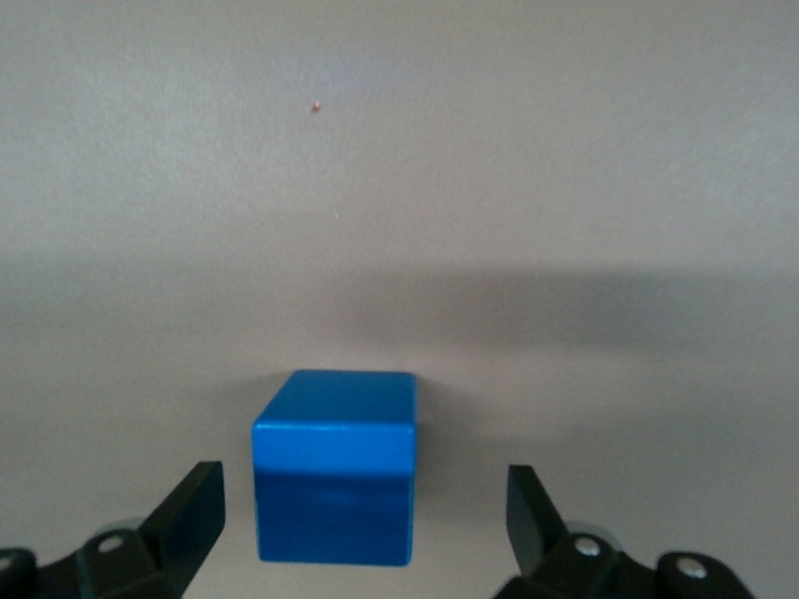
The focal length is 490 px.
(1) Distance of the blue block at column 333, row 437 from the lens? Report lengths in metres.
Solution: 0.142
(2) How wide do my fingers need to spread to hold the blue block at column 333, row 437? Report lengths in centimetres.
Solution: 4.8
